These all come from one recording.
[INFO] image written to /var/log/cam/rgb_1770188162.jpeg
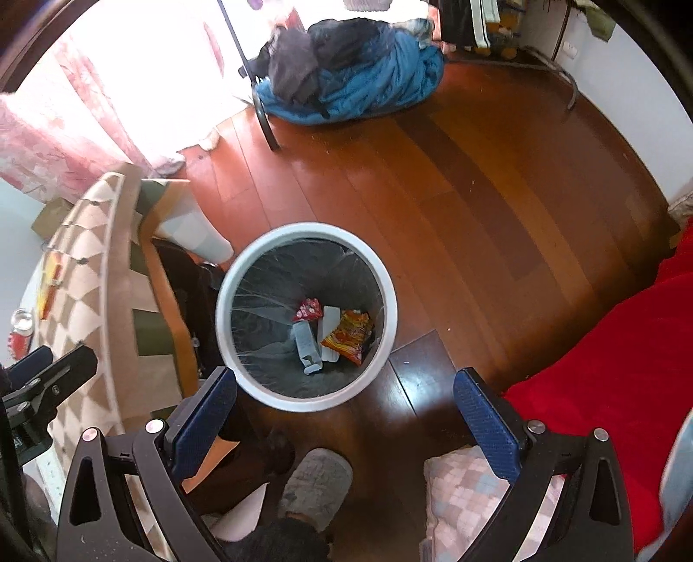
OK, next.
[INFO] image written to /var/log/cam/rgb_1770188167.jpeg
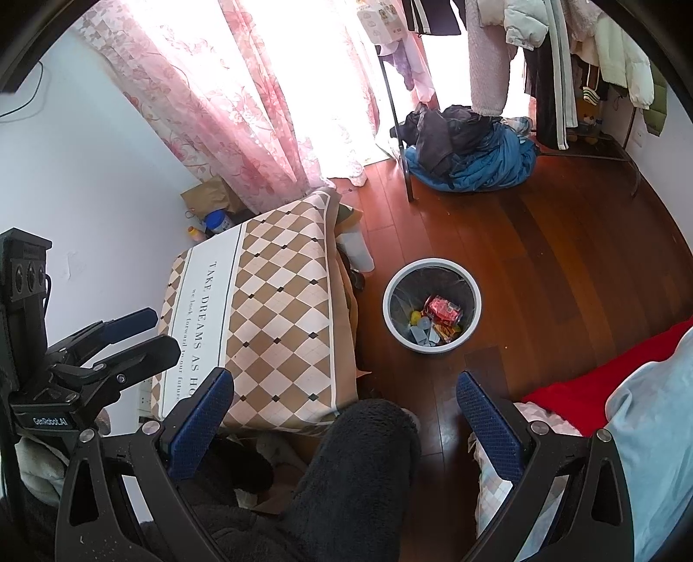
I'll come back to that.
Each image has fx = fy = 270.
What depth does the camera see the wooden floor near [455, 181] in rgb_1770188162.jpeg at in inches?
24.8
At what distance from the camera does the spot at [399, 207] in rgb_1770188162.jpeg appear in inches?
25.0
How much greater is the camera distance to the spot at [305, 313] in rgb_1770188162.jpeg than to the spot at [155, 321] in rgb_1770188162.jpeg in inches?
8.0
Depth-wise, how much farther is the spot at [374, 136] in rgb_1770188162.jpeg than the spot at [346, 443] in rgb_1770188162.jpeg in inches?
7.1
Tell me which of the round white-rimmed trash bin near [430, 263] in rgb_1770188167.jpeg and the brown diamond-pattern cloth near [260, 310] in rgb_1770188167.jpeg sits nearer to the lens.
brown diamond-pattern cloth
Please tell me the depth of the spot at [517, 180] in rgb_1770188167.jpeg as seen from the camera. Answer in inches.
35.3
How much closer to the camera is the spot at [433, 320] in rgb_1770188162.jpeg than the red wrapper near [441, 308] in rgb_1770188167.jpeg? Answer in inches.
6.5
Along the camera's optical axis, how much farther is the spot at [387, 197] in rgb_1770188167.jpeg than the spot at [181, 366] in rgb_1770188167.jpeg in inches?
23.1
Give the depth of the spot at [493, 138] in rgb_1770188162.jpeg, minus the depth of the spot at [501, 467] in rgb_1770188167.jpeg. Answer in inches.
22.8
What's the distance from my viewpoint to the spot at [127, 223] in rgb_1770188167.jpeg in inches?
34.9
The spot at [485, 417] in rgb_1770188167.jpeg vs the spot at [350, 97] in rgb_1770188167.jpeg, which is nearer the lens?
spot at [485, 417] in rgb_1770188167.jpeg
